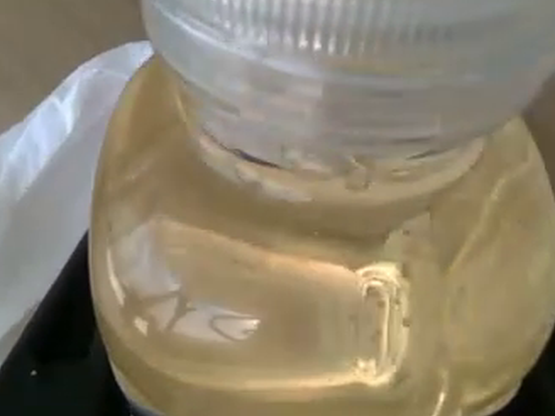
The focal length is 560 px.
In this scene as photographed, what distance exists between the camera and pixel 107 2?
416 millimetres

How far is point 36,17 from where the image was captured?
39.6 cm

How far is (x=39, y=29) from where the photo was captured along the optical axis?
389mm

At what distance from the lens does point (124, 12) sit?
411mm

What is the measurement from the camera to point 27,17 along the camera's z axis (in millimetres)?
394

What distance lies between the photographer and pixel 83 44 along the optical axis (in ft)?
1.264
